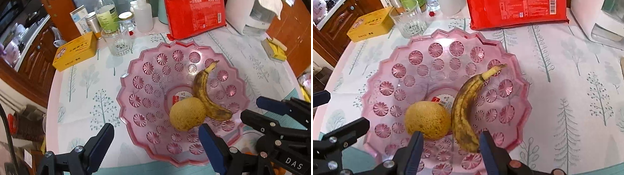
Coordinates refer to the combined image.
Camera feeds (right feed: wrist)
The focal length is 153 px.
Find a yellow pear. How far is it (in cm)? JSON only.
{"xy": [428, 120], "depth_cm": 21.1}
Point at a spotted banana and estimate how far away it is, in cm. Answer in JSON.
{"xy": [465, 112], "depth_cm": 23.5}
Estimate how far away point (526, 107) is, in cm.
18.4
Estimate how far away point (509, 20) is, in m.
0.31
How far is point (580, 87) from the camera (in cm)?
24.1
